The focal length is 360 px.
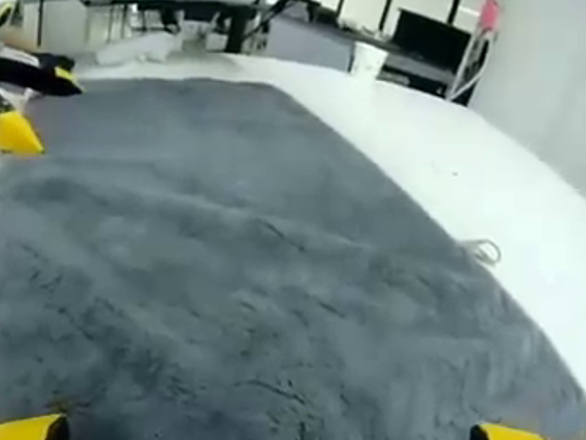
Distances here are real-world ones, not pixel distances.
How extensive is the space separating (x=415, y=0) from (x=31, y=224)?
15.363 ft

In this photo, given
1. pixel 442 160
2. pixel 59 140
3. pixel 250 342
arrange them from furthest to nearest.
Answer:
pixel 442 160 > pixel 59 140 > pixel 250 342

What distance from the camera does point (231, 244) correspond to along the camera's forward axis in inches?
7.90

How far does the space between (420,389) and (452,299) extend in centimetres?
7.9

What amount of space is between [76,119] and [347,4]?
541.0 cm

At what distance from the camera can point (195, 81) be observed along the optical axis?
442mm

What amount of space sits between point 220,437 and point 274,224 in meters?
0.137

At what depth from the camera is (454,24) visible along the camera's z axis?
129.69 inches

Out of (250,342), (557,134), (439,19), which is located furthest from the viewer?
(439,19)

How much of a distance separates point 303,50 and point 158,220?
8.681ft

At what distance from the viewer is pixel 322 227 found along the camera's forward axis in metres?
0.237

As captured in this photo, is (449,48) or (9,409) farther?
(449,48)

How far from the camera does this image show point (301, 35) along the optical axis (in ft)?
8.182

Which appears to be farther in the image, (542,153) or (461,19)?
(461,19)

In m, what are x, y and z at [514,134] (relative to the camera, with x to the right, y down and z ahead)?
(1.656, -0.672, 2.313)

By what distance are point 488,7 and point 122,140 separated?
2840 millimetres

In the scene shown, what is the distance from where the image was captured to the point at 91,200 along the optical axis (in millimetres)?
200

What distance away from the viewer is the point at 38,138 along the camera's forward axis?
24.7 centimetres

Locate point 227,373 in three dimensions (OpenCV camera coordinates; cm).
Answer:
(-2.6, 6.2, 13.5)

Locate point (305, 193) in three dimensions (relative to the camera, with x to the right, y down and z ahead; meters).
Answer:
(0.009, -0.020, 0.268)

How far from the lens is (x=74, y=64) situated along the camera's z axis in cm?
43.6

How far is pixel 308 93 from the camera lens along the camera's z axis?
1.775 ft

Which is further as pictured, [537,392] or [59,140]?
[59,140]
